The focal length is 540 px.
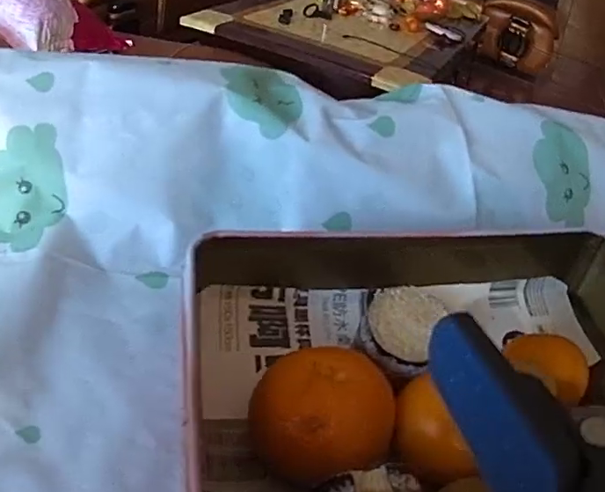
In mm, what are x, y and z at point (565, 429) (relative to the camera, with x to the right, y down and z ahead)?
(43, 30, 76)

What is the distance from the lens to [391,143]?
25.6 cm

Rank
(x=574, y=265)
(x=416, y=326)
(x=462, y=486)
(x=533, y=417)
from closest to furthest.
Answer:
(x=533, y=417)
(x=462, y=486)
(x=416, y=326)
(x=574, y=265)

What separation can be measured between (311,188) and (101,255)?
100 mm

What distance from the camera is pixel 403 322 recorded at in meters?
0.192

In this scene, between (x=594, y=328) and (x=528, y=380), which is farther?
(x=594, y=328)

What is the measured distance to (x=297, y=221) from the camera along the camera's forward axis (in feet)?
0.821

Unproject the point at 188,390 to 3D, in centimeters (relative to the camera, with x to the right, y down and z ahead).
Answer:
(-2.9, 3.9, 13.8)

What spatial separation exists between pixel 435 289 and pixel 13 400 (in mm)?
179

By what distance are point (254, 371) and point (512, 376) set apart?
0.406 feet

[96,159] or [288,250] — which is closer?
[288,250]

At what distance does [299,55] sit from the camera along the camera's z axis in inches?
56.22

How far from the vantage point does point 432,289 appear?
0.239 m

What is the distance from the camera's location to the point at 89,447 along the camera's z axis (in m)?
0.161

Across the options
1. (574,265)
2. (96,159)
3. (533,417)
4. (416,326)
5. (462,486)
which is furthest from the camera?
(574,265)

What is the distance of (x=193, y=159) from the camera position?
237mm

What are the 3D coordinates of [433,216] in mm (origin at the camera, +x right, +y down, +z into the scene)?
(64, -13, 255)

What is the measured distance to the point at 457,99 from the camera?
11.27 inches

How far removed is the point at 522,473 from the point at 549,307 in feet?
0.656

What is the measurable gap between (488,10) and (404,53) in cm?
169.8

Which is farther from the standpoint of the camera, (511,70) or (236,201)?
(511,70)

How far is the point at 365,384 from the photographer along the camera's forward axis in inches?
6.40

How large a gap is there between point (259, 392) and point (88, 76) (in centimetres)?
17.1
